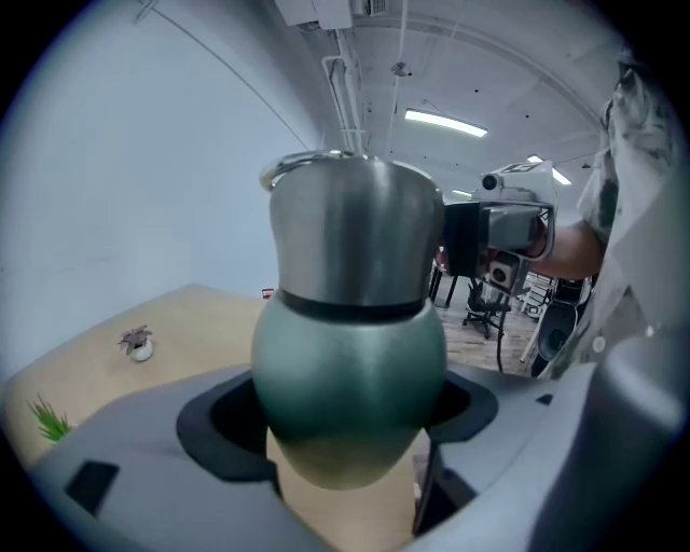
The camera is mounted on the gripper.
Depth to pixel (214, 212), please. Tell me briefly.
Depth: 84.5 cm.
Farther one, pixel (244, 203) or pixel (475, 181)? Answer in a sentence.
Pixel (475, 181) lies farther out.
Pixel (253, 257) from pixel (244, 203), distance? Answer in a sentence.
I get 46.8 cm.
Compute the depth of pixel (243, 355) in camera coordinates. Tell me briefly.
35.7 cm from the camera.
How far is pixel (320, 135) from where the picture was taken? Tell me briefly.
232.4 cm from the camera.
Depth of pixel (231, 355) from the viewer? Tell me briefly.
Estimated at 34.7 cm.
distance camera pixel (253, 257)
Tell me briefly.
Roughly 133.5 cm.
